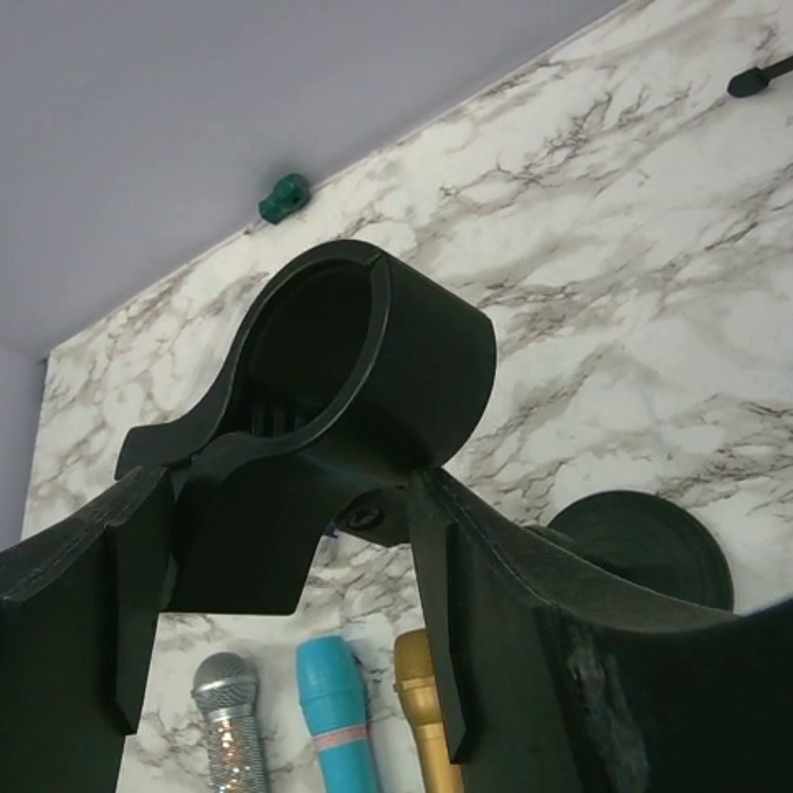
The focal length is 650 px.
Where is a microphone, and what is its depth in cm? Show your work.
Location: (327, 676)
Edges: (306, 721), (365, 712)
Apparent size = sqrt((365 - 306)^2 + (721 - 712)^2) = 60 px
Physical size: about 4.1 cm
Depth = focal length * physical size / apparent size = 650 * 4.1 / 60 = 44.4 cm
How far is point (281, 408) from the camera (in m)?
0.151
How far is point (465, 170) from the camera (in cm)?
56.1
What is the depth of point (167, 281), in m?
0.812
